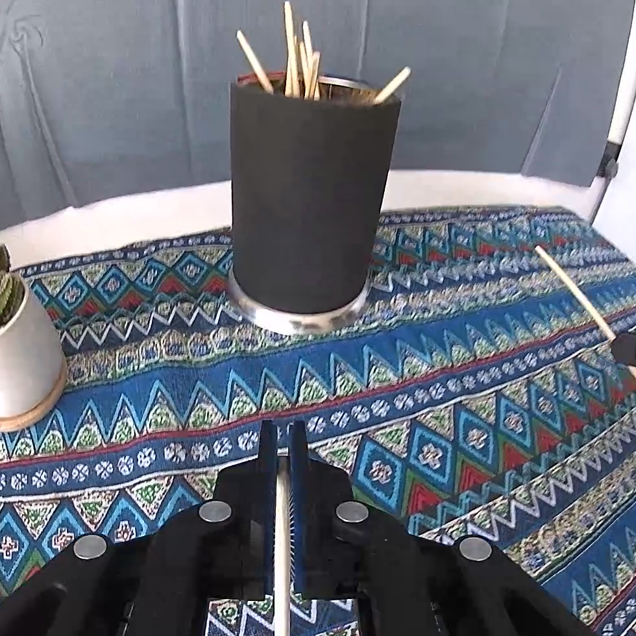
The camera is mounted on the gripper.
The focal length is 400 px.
width of the black cylindrical holder = 9.7 cm
line length the white pot near (x=4, y=376) to the black cylindrical holder near (x=307, y=165) = 20.8 cm
